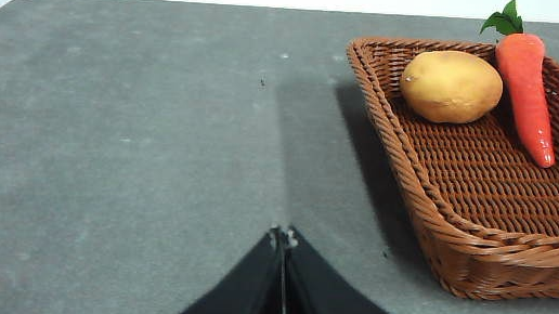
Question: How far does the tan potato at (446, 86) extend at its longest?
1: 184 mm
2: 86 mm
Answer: 2

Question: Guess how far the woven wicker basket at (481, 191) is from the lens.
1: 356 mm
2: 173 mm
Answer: 1

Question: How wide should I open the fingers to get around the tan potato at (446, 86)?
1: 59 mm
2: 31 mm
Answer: 1

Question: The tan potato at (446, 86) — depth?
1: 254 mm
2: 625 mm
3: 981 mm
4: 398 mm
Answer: 4

